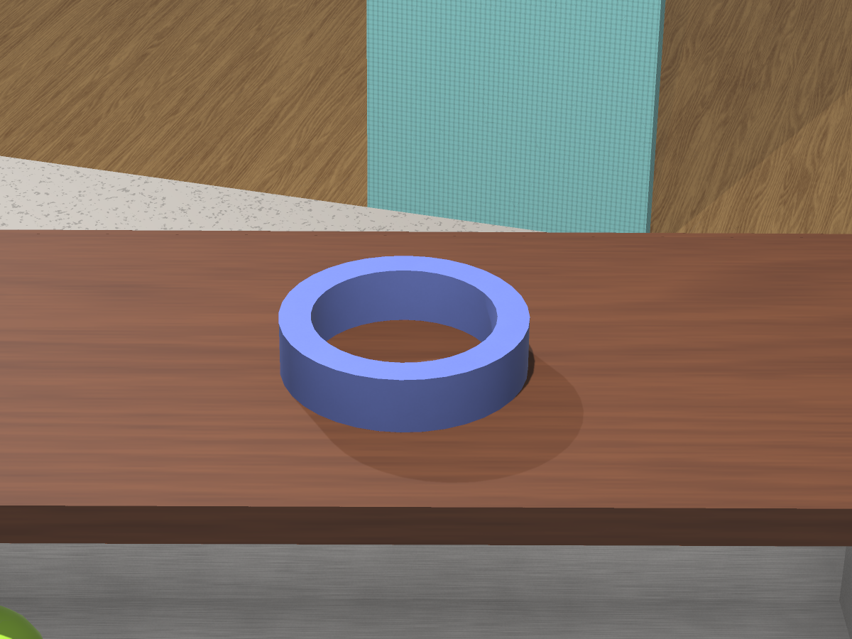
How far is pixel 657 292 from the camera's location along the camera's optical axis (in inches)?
37.64

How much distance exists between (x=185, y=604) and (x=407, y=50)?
102.31 inches

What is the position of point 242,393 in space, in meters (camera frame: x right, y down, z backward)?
(-0.074, 0.030, -0.880)

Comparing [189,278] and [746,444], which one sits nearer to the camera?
[746,444]

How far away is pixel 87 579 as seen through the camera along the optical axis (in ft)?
3.108

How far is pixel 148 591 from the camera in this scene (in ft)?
3.120

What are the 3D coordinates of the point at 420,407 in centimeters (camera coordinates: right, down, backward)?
(-0.2, 3.4, -85.1)

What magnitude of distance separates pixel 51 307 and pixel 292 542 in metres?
0.186

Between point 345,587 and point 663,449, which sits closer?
point 663,449

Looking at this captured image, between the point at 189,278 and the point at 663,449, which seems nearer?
the point at 663,449

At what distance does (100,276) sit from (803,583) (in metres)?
0.336

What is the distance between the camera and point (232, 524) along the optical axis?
2.673 feet

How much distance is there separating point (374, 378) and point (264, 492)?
0.064m

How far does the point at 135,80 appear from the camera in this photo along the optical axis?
13.635 feet

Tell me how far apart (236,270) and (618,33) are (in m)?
2.467

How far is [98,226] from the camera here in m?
1.822

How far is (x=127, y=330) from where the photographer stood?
0.923 metres

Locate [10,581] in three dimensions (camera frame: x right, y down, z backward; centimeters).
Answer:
(-18.0, 11.3, -94.8)

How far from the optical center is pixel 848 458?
843 millimetres

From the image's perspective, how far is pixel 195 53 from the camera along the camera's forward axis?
4.273 metres

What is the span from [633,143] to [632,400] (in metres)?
2.606
